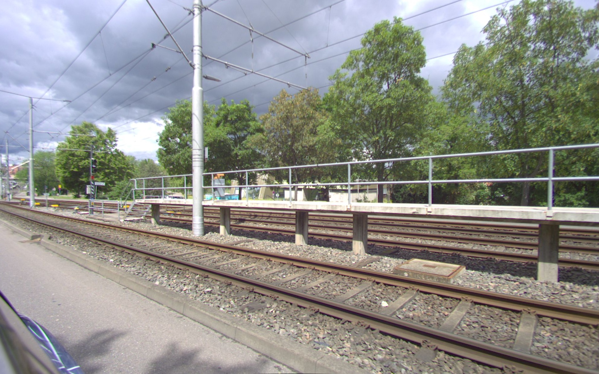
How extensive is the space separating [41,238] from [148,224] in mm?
3784

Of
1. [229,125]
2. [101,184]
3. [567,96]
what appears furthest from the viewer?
[101,184]

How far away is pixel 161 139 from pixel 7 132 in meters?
13.9

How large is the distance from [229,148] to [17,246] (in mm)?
17484

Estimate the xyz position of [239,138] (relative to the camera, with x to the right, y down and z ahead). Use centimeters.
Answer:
(-505, -422, 2835)

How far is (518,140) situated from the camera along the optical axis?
1681cm

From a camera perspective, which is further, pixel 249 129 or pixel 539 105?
pixel 249 129

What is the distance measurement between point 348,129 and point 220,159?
54.9 feet

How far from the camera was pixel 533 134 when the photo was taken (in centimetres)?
1642

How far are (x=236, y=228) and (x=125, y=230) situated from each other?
407cm

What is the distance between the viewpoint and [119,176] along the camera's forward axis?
62.8 metres

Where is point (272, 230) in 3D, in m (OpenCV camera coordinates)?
(-0.73, 1.42, 10.26)

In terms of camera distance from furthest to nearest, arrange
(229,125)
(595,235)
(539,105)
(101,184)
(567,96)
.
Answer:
(101,184) → (229,125) → (539,105) → (567,96) → (595,235)

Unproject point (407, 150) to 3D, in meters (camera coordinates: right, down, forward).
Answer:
(6.41, -1.95, 17.70)

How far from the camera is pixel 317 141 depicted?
2099 centimetres

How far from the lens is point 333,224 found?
11.7 metres

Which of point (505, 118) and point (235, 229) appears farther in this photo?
point (505, 118)

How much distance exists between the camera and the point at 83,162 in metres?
58.0

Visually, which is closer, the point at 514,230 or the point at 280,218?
the point at 514,230

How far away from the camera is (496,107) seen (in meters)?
13.8

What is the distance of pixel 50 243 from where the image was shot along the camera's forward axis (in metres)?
8.14

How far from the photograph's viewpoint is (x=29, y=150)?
3066 centimetres

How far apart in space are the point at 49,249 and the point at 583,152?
2153cm
